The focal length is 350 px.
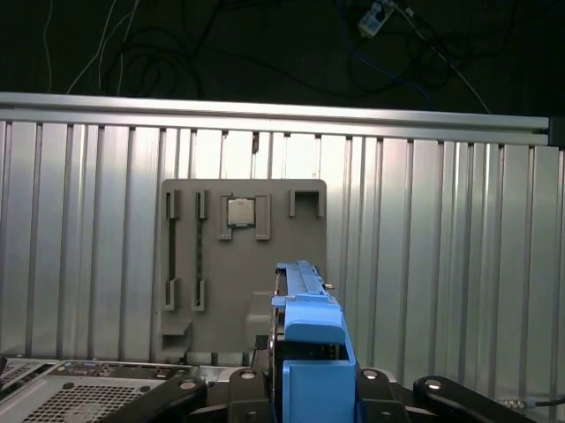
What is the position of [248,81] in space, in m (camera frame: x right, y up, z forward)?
(-0.127, 0.502, 1.296)

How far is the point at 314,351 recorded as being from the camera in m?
0.110

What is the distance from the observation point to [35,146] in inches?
17.54

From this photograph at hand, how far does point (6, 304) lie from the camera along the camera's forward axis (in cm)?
44.2

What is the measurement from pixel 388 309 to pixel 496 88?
1241 mm

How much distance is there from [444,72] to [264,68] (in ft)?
2.220

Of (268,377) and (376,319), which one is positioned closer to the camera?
(268,377)

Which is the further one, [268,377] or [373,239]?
[373,239]

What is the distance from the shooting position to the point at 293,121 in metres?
0.456

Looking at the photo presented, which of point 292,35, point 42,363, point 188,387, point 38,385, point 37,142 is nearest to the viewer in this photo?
point 188,387

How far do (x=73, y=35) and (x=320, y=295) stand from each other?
1.600 meters

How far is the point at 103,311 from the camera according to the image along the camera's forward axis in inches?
17.51

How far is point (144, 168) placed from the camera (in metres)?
0.448

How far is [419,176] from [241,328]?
30.0cm

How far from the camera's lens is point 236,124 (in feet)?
1.478

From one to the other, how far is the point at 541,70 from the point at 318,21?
2.829 ft

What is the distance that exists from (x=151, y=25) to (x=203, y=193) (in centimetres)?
119.0

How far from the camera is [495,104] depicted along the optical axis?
51.23 inches

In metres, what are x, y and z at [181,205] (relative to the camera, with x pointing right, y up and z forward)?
(-0.127, 0.013, 0.438)

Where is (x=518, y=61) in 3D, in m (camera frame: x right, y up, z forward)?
(0.891, 0.585, 1.301)

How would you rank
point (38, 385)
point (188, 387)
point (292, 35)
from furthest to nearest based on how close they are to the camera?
point (292, 35) → point (38, 385) → point (188, 387)

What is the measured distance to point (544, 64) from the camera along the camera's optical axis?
1301 mm

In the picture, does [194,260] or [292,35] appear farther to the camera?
[292,35]
